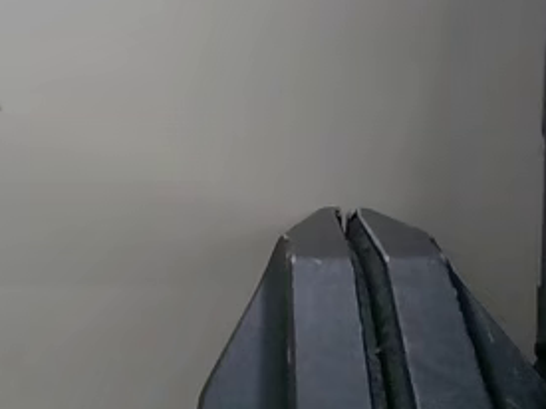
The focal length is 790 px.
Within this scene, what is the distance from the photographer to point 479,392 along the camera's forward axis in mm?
67

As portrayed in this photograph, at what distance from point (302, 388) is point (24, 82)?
6.7 centimetres

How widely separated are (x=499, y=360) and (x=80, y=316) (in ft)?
0.180

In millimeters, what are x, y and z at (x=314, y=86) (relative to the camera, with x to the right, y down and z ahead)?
(6, -16, 106)

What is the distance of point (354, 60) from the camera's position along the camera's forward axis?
0.346 feet

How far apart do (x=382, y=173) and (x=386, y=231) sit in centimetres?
1.7

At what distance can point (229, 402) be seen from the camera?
6.7 centimetres

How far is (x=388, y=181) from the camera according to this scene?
10.1 cm

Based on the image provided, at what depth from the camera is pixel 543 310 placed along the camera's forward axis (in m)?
0.088

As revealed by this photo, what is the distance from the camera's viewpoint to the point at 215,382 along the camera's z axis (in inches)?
2.75

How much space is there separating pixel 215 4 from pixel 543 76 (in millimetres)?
45

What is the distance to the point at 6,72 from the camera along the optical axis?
0.111 m

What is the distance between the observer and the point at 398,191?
0.101 m

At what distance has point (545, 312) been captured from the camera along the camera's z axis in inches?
3.43

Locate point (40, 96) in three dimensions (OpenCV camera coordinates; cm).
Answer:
(-3.2, -1.5, 11.0)

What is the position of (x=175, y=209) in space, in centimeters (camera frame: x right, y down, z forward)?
(-1.3, 0.1, 10.4)
